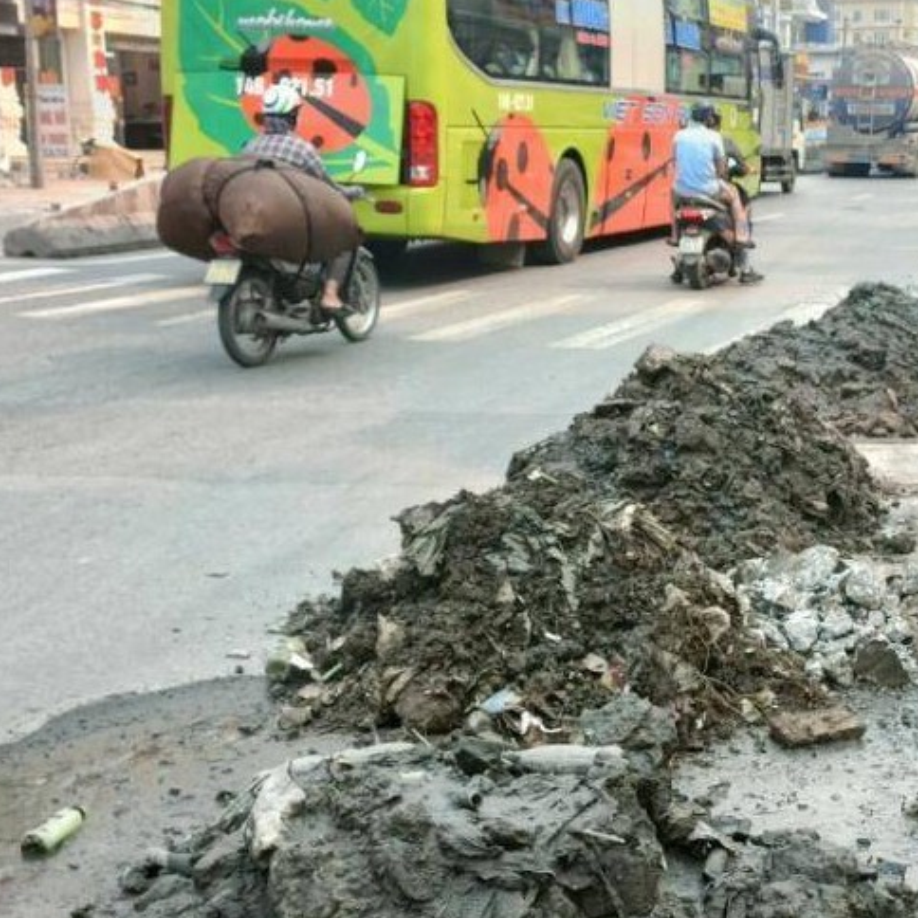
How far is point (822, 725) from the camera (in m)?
4.020
